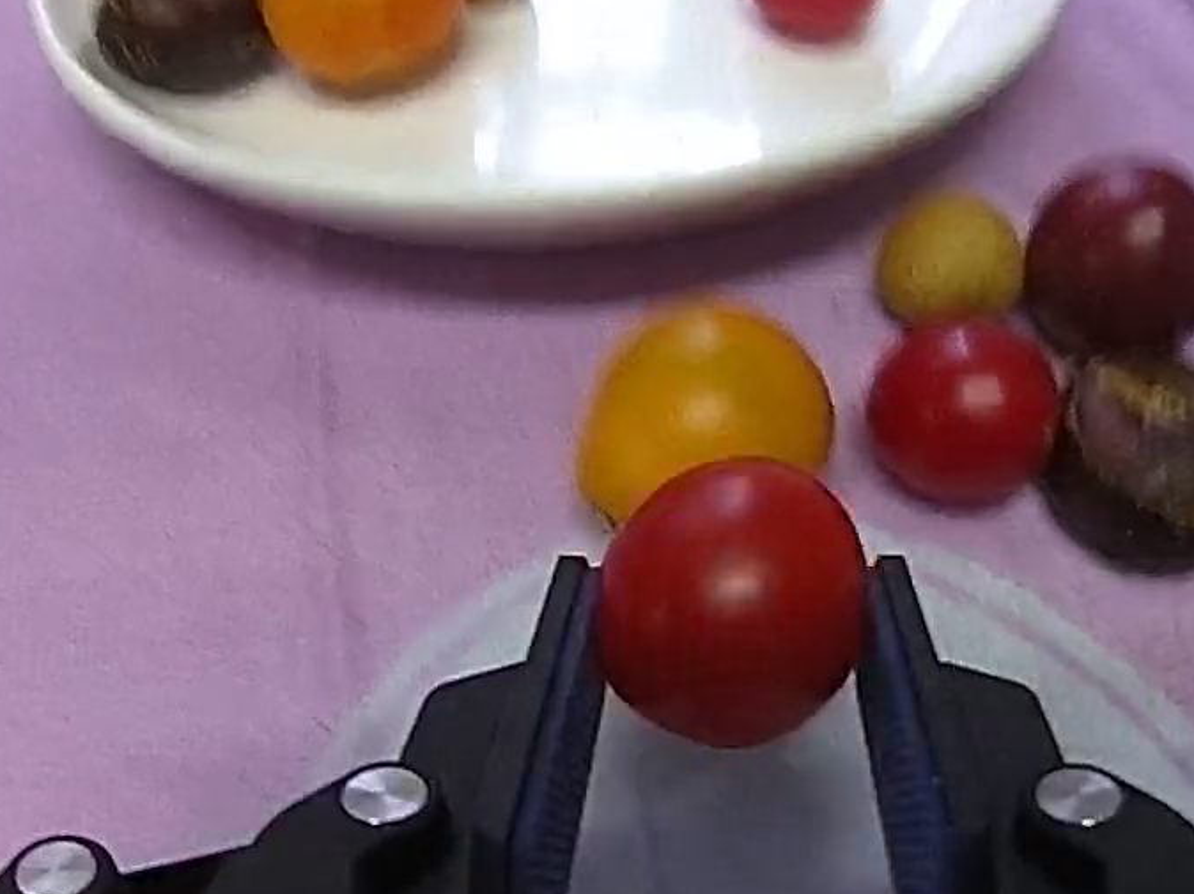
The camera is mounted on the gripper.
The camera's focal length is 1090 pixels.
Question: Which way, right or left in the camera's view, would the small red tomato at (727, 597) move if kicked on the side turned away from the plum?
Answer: right

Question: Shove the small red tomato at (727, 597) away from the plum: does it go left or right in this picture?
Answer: left

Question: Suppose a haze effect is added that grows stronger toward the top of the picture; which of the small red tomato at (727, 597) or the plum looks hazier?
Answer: the plum

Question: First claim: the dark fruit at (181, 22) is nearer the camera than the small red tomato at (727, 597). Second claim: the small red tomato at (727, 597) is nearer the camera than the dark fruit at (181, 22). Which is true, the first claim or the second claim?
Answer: the second claim

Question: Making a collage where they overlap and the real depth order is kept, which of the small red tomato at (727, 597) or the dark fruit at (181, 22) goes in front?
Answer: the small red tomato

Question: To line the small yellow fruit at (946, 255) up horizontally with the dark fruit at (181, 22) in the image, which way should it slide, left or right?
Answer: left

